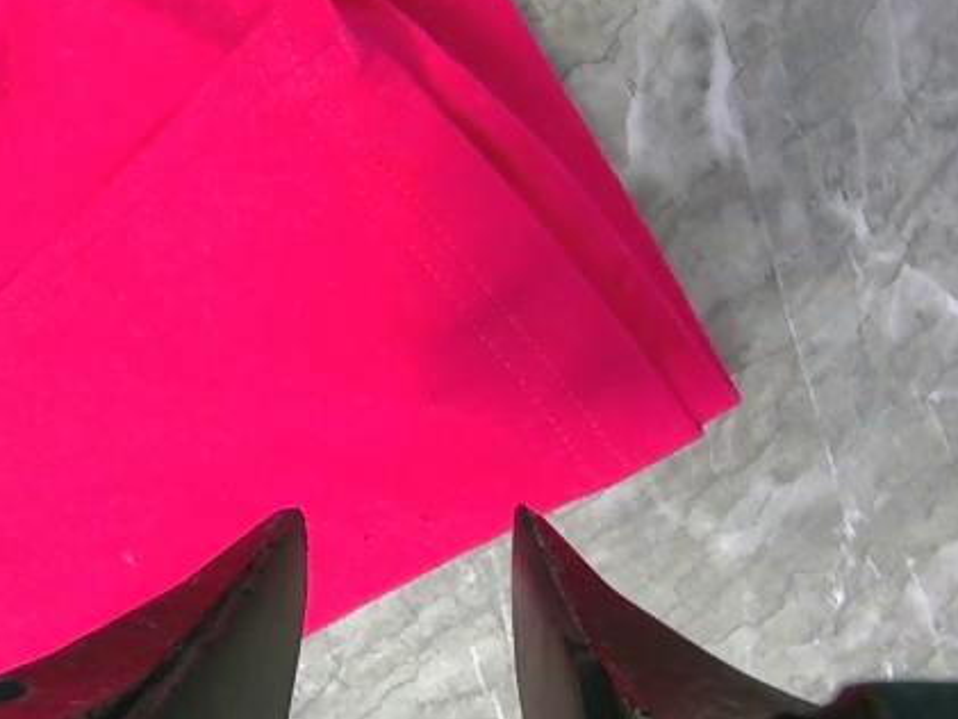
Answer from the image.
Relative to the end effector, the red cloth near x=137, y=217 falls on the left.
Ignoring sideways offset, the red cloth is ahead of the fingertips along the approach axis by 6.2 centimetres.
